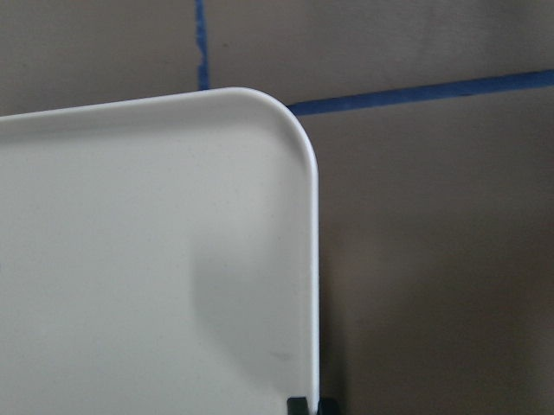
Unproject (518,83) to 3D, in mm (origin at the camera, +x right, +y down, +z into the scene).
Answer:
(152, -78, 253)

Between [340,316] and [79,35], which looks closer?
[340,316]

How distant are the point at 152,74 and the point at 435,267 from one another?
27.0 centimetres

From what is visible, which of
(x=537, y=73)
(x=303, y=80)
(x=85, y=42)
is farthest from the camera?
(x=85, y=42)

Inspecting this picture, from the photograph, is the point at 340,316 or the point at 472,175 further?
the point at 340,316

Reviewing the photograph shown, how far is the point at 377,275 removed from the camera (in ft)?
0.92

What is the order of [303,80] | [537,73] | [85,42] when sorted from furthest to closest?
1. [85,42]
2. [303,80]
3. [537,73]

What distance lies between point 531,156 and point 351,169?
11.2 cm

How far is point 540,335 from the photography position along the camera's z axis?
0.25m

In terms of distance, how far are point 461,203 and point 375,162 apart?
0.206 ft

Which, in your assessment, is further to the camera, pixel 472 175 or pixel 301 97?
pixel 301 97

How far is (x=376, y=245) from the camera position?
11.04 inches

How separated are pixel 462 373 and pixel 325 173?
6.40 inches

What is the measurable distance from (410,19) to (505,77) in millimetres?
74

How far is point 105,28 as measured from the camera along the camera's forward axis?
1.168 feet

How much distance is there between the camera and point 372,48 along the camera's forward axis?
0.925 ft

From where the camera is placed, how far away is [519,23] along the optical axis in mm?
253

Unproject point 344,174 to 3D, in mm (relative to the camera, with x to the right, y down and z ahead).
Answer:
(47, -23, 287)

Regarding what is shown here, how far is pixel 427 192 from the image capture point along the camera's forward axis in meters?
0.27

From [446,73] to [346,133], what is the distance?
7.5 cm

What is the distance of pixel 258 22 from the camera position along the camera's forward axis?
0.31 meters

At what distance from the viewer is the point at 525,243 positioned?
25.2 cm

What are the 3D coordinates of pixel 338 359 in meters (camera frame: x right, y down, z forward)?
(0.044, 0.110, 0.287)
